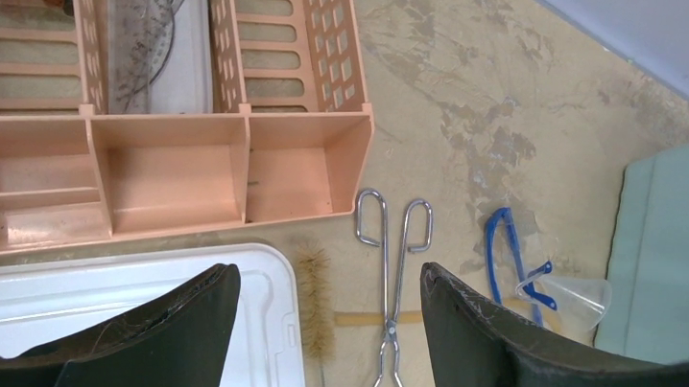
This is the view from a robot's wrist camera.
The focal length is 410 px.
**Question:** Which way is the pale teal plastic bin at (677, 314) from the gripper, left or right?
a. left b. right
**Answer:** b.

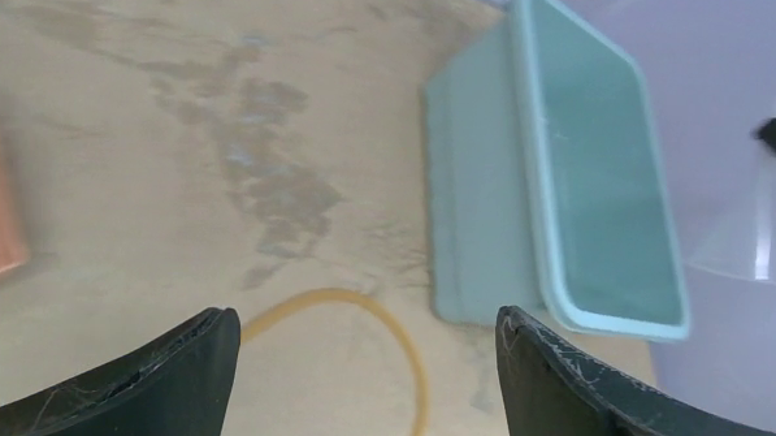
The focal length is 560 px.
**Question:** Which way is the teal bin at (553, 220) from the gripper, left or right?
a. right b. left
**Answer:** a.

